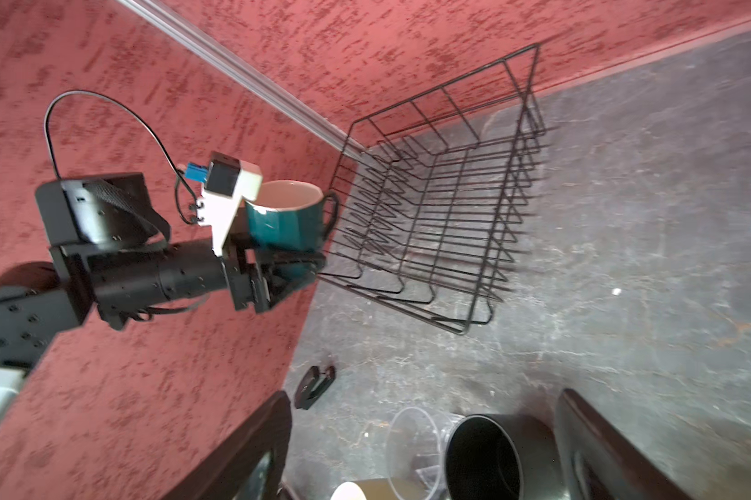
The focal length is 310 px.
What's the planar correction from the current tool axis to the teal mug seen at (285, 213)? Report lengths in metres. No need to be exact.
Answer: left 0.14, then down 0.03
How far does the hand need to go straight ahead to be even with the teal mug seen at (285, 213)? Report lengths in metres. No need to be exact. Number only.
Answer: 0.23
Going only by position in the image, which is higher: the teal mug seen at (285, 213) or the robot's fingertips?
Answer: the teal mug seen at (285, 213)
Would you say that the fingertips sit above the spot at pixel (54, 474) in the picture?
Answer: yes
